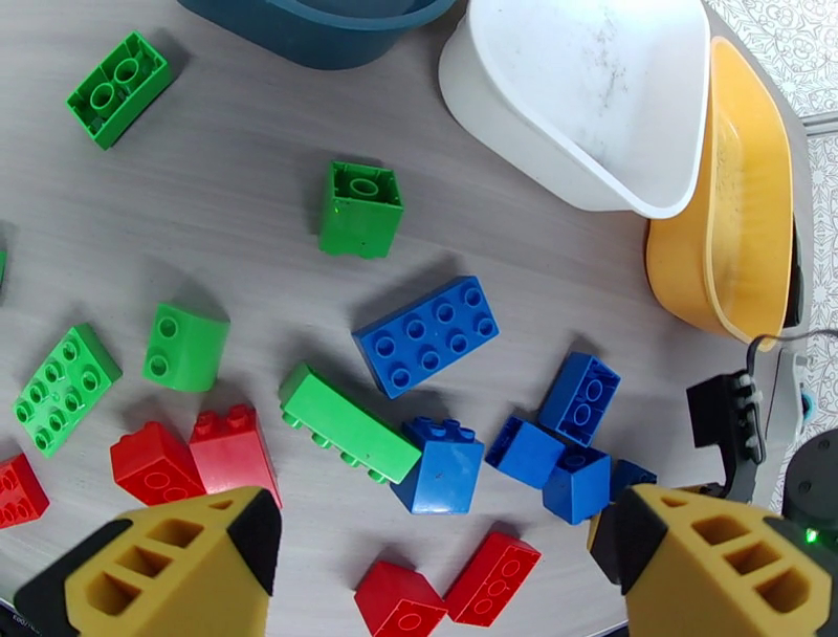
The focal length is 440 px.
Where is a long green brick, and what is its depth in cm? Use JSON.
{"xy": [348, 420], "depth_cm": 17.8}
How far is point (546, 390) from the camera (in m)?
0.260
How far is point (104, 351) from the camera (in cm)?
15.7
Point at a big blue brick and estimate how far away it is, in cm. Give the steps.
Pixel: (425, 335)
Edges: (413, 304), (446, 367)
Size in the image = √((446 − 413)² + (367 − 304)²) = 71 px
True size ≈ 3.4 cm
Distance = focal length × true size ÷ size in the image = 440 × 3.4 ÷ 71 = 21.1 cm
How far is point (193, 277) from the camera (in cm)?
17.7
